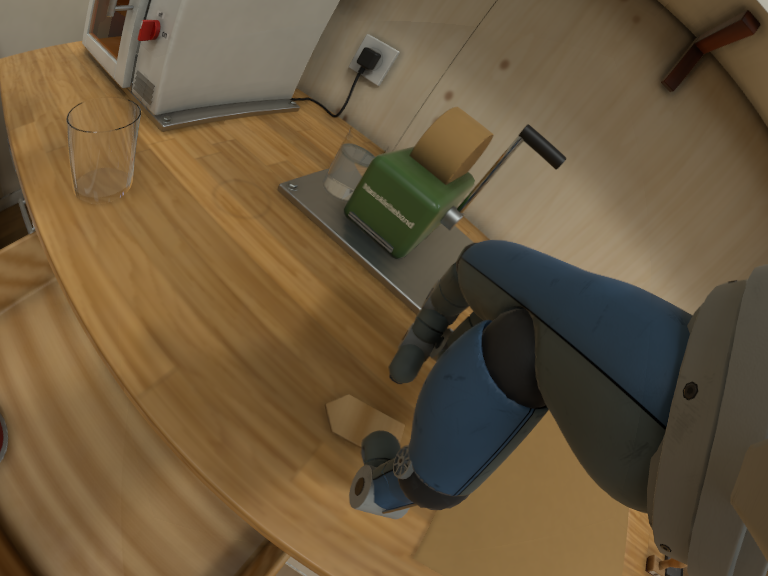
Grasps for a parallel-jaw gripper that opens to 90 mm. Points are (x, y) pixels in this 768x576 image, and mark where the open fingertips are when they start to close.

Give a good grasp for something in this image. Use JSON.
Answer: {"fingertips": [[59, 156], [140, 152]]}

